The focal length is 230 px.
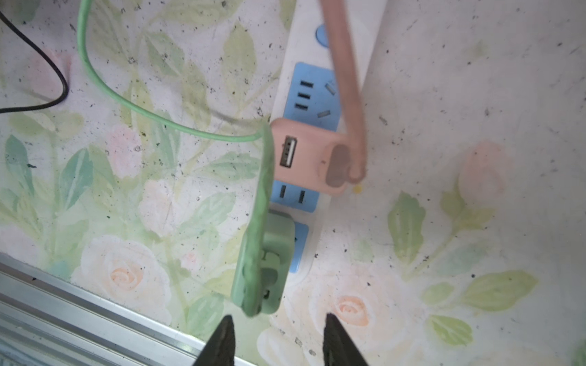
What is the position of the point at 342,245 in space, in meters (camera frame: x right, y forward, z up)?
(0.039, 0.185, -0.047)

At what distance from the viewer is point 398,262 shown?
18.5 cm

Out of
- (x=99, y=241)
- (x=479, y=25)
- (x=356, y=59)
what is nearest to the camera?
(x=356, y=59)

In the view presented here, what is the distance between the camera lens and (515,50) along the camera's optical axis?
0.168 m

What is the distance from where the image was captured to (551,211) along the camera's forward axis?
17.9cm

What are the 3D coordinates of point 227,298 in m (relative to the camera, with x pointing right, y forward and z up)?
(-0.058, 0.193, -0.095)

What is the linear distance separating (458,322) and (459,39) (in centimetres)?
19.8

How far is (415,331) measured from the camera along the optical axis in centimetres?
19.1

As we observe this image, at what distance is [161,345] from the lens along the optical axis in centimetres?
20.1

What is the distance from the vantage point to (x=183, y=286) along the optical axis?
19.3 centimetres

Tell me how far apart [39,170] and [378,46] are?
28.7cm

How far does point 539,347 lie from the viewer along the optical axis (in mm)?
190

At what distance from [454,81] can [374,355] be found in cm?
20.9

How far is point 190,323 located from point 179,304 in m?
0.020

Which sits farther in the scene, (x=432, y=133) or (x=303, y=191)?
(x=432, y=133)

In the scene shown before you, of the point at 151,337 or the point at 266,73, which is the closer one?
the point at 266,73

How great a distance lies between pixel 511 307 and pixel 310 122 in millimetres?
208

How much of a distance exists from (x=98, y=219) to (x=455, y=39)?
30.2cm

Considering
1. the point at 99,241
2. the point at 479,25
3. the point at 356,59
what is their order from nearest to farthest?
the point at 356,59 < the point at 479,25 < the point at 99,241

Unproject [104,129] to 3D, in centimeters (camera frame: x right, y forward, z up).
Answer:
(-15.3, 18.0, 4.1)

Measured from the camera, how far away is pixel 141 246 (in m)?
0.190

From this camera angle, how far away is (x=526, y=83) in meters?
0.170

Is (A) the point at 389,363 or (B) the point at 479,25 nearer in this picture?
(B) the point at 479,25
